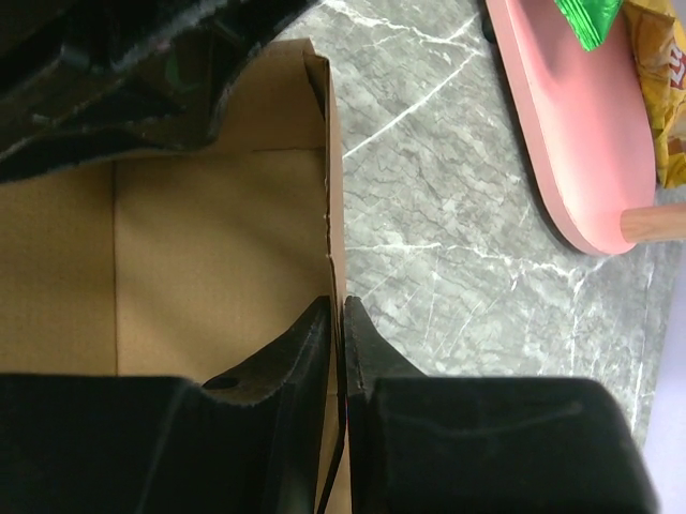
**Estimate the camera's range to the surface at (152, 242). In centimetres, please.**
Roughly 17.8 centimetres

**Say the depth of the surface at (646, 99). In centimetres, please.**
Roughly 39.8 centimetres

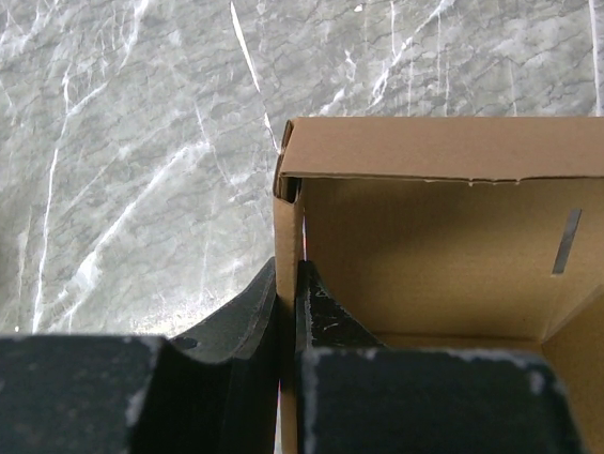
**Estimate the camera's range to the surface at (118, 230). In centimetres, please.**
Roughly 22.4 centimetres

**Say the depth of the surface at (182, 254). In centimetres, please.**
Roughly 21.6 centimetres

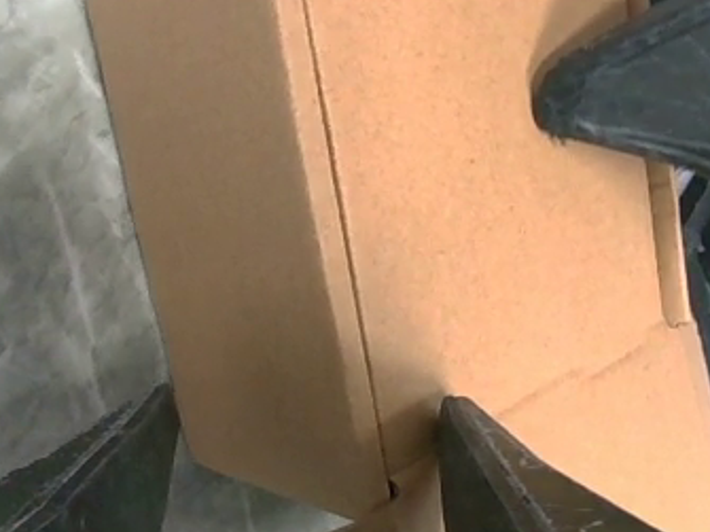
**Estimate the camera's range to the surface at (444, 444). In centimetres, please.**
Roughly 14.1 centimetres

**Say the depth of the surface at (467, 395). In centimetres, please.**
Roughly 15.3 centimetres

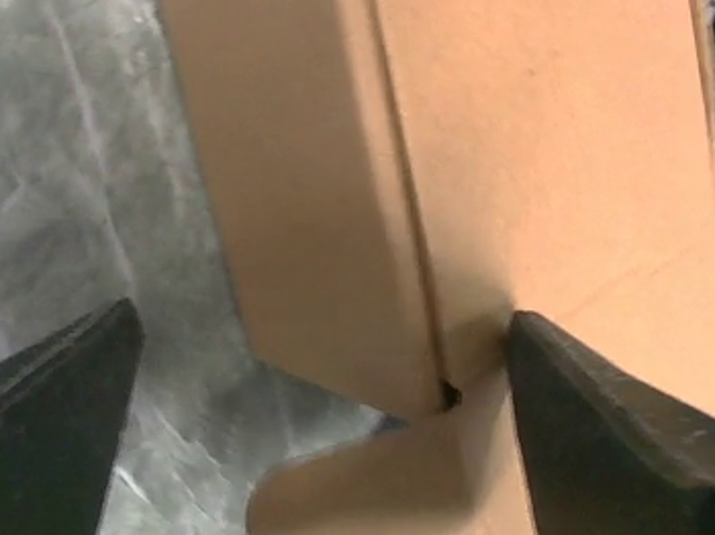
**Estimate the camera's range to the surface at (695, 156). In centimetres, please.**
Roughly 18.9 centimetres

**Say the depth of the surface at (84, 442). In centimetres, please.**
Roughly 12.4 centimetres

